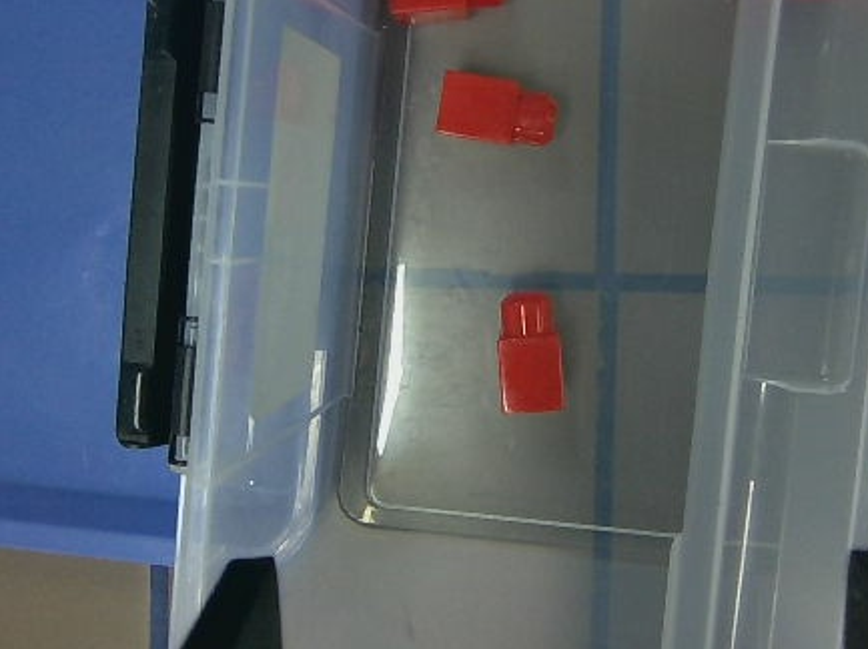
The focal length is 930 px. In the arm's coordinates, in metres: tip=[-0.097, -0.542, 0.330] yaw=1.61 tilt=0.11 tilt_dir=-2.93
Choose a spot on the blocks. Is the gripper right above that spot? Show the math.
Blocks: pixel (530, 349)
Spot straight below the gripper: (528, 355)
Error right in the image ≈ 0.001 m
Error up in the image ≈ 0.003 m
Image right, in the arm's axes = (cos(yaw), sin(yaw)) = (cos(1.61), sin(1.61)) = (-0.039, 0.999)
Image up, in the arm's axes = (-sin(yaw), cos(yaw)) = (-0.999, -0.039)
Move = error right × image right + error up × image up = 0.001 × (-0.039, 0.999) + 0.003 × (-0.999, -0.039) = (-0.003, 0.001) m
Target = tip + move = (-0.097, -0.542) + (-0.003, 0.001) = (-0.100, -0.541) m
Distance to move = √((-0.003)² + 0.001²) = 0.003 m
Lined up (within 0.02 m)? 0.003 < 0.02, so yes
